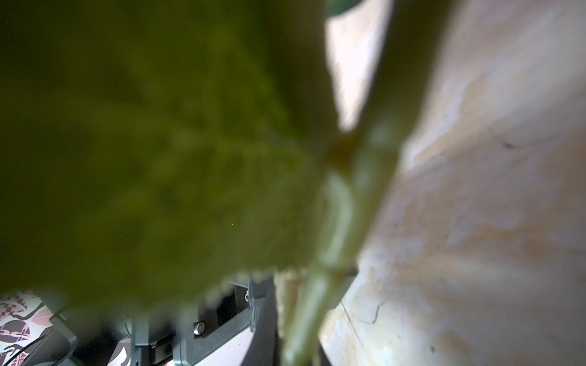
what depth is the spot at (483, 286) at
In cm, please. approx. 6.1 centimetres
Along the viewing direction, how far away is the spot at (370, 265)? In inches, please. approx. 4.3 inches
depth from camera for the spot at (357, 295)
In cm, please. approx. 12.1 centimetres
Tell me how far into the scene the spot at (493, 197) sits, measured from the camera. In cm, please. approx. 5.7 centimetres
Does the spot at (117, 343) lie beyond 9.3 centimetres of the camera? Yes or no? yes
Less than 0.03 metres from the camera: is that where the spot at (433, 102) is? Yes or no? no
